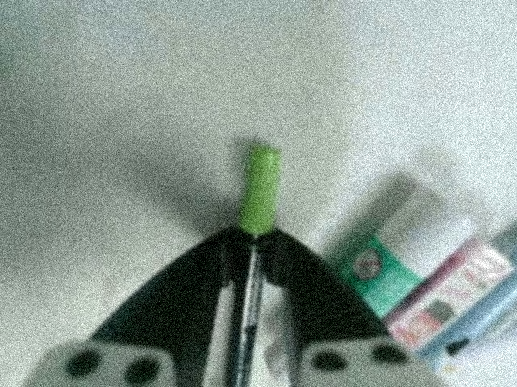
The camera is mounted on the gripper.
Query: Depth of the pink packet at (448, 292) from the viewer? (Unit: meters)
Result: 0.129
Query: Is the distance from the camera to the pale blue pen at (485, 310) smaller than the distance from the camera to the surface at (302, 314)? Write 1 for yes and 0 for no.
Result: 0
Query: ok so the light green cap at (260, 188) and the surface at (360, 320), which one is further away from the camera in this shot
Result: light green cap at (260, 188)
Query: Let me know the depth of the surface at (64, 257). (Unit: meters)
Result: 0.124
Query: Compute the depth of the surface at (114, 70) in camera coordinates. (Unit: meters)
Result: 0.101
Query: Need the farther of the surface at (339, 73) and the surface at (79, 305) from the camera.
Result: surface at (79, 305)
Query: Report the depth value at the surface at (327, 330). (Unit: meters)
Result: 0.088
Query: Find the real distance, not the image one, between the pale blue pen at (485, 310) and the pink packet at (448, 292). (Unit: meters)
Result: 0.020
